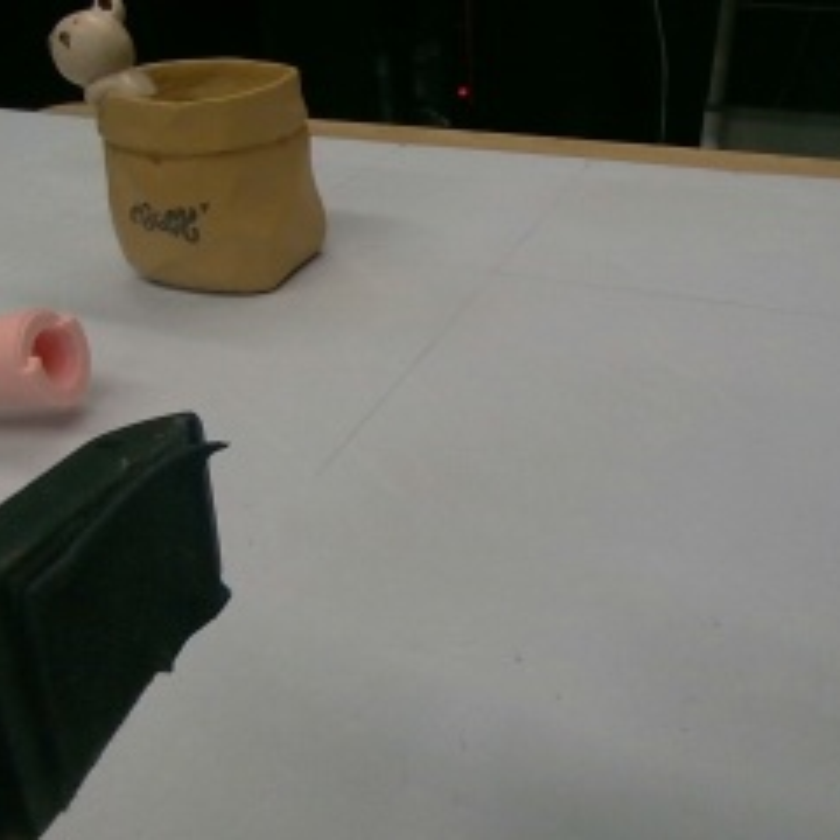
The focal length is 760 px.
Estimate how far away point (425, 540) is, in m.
0.194
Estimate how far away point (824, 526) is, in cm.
19.4
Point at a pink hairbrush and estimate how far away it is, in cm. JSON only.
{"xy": [12, 358], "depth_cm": 21.8}
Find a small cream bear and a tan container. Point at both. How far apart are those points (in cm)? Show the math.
Small cream bear: at (89, 40), depth ≈ 26.5 cm
Tan container: at (211, 194), depth ≈ 28.2 cm
Difference across the image ≈ 6.1 cm
Depth difference = 28.2 − 26.5 = 1.7 cm
Total distance = √(difference across the image² + depth difference²) = √(6.1² + 1.7²) = 6.3 cm
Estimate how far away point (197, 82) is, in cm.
31.7
